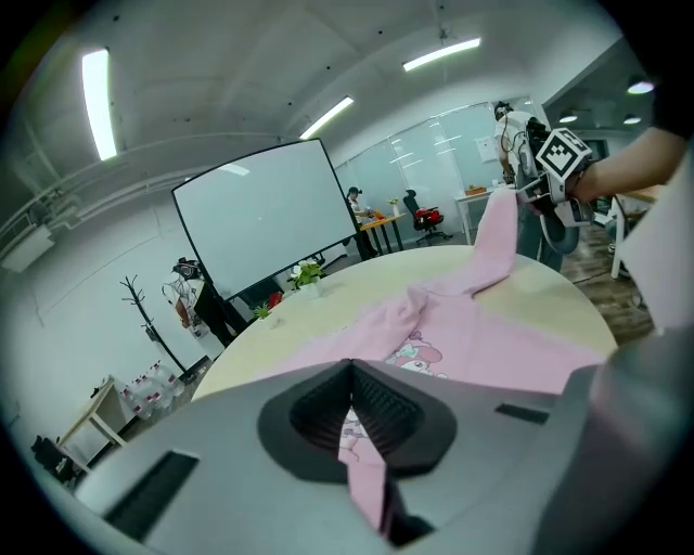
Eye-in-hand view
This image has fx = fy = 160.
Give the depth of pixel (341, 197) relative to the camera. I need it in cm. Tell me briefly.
Close to 126 cm.
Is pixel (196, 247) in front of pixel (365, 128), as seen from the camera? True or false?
True
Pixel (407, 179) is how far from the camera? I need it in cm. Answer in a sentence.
Pixel (407, 179) sits about 303 cm away.
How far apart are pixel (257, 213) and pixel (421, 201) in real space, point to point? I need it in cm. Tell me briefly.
Estimated: 324 cm.
